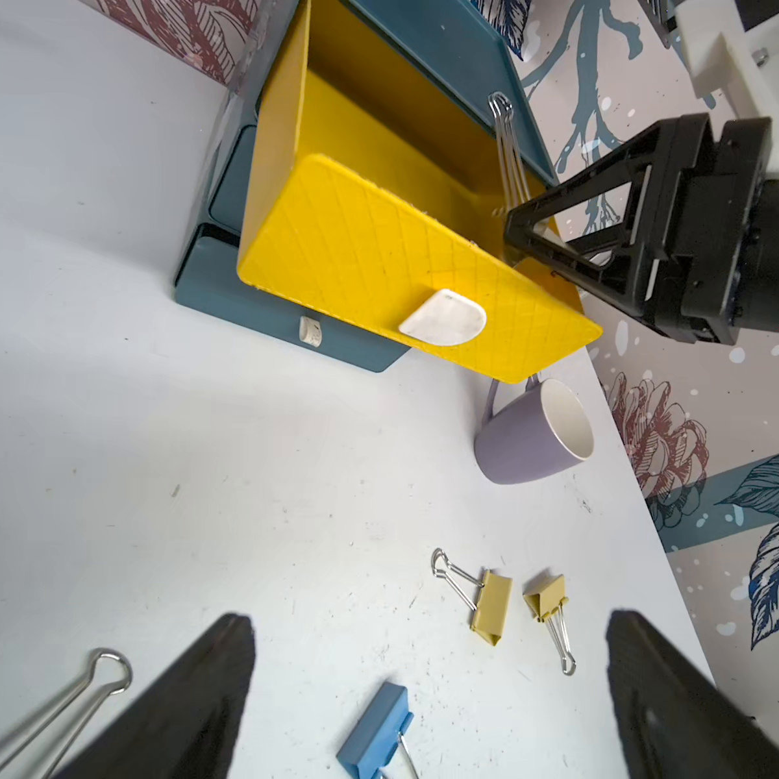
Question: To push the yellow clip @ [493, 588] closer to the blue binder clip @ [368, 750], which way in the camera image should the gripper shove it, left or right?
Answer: left

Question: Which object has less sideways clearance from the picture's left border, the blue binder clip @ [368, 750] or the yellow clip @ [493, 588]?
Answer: the blue binder clip

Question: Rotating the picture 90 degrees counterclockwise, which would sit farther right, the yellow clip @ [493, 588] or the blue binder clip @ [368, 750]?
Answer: the blue binder clip

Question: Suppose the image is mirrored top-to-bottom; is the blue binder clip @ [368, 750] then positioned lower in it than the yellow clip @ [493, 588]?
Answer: no

